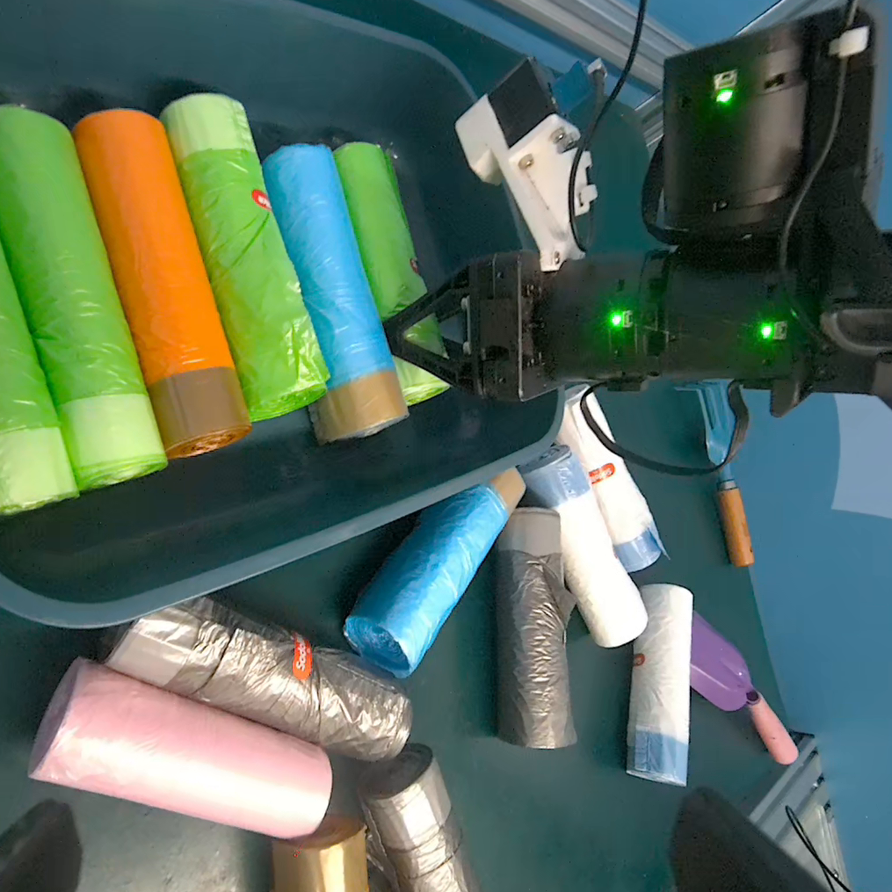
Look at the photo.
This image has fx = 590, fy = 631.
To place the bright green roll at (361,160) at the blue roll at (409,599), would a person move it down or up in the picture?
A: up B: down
B
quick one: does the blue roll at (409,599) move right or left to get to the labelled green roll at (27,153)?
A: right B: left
B
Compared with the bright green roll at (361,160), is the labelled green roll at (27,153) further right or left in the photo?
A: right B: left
B
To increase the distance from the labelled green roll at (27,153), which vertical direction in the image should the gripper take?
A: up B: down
B
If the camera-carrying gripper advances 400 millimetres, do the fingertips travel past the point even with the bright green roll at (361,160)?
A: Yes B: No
A
